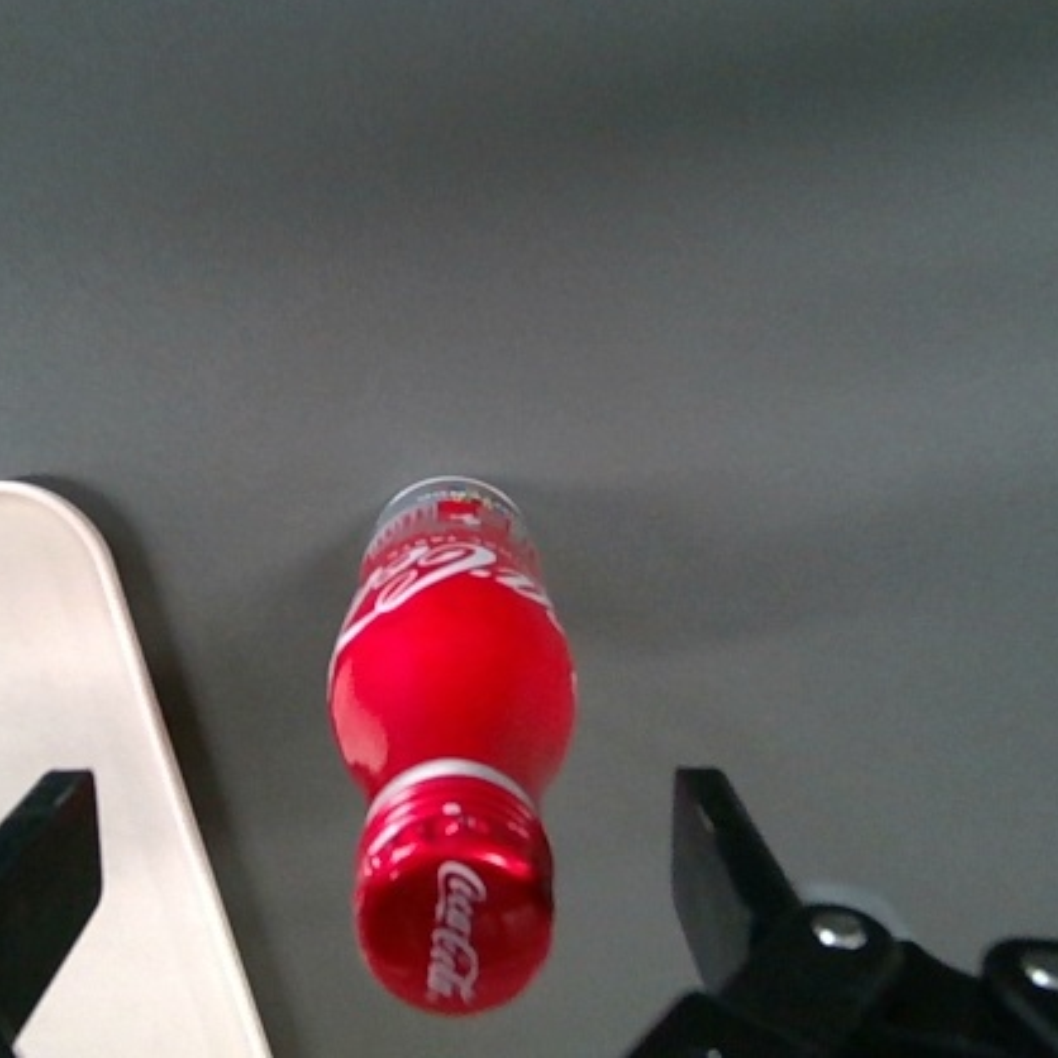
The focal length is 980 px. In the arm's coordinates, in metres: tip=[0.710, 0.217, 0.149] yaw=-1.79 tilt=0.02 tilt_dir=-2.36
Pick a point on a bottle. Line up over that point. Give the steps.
Bottle: at (456, 707)
Spot straight below the gripper: (375, 787)
Error right in the picture: about 0.014 m
Error up in the picture: about 0.008 m
Picture right, in the arm's axes = (cos(yaw), sin(yaw)) = (cos(-1.79), sin(-1.79)) = (-0.217, -0.976)
Picture up, in the arm's axes = (-sin(yaw), cos(yaw)) = (0.976, -0.217)
Move = error right * picture right + error up * picture up = 0.014 * (-0.217, -0.976) + 0.008 * (0.976, -0.217) = (0.005, -0.015) m
Target = tip + move = (0.710, 0.217) + (0.005, -0.015) = (0.715, 0.202) m
Distance to move = sqrt(0.005^2 + (-0.015)^2) = 0.016 m
Lined up already (within 0.02 m)? 0.016 < 0.02, so yes
